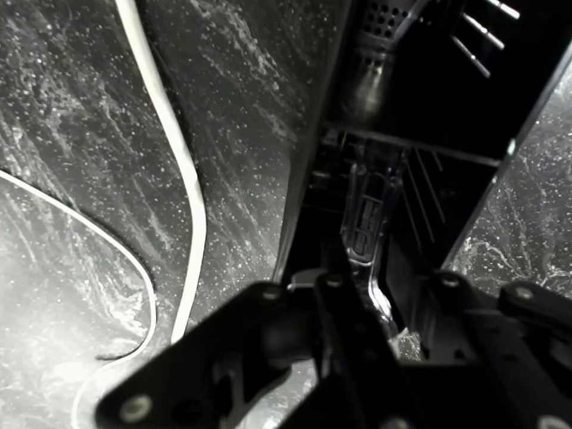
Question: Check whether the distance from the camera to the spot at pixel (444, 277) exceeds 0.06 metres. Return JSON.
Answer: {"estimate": true}

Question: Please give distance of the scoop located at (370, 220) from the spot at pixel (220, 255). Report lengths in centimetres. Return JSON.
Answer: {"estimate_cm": 15.7}

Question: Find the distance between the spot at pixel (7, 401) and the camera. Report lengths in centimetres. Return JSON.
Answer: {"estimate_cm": 46.6}

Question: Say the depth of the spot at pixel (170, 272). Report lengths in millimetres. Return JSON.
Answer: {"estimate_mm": 339}

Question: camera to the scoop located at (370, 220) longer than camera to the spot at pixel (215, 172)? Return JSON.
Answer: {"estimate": false}

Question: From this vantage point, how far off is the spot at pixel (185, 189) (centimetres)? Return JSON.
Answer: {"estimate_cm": 29.2}

